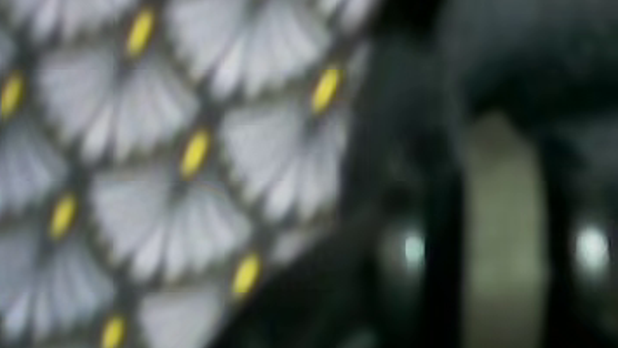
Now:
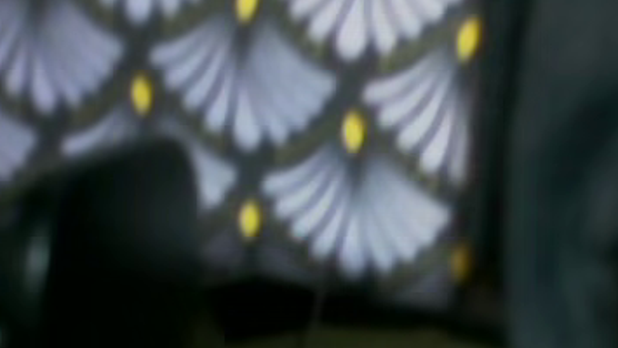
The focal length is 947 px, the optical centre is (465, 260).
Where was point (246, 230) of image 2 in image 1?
out of view
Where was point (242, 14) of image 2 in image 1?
out of view
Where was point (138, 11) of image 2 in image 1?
[12, 327]
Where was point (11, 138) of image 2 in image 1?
out of view
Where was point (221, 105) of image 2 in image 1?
out of view
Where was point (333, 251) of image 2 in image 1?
out of view
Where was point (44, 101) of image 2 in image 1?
out of view
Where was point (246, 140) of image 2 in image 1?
out of view
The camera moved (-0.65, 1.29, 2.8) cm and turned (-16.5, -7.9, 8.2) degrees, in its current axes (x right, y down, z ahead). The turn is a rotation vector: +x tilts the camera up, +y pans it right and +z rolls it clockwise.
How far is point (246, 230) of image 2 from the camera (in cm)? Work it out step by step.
In image 1: out of view, so can't triangulate
Depth ~ 17.0 cm
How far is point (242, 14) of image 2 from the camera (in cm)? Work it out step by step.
In image 1: out of view, so can't triangulate
Depth ~ 16.2 cm
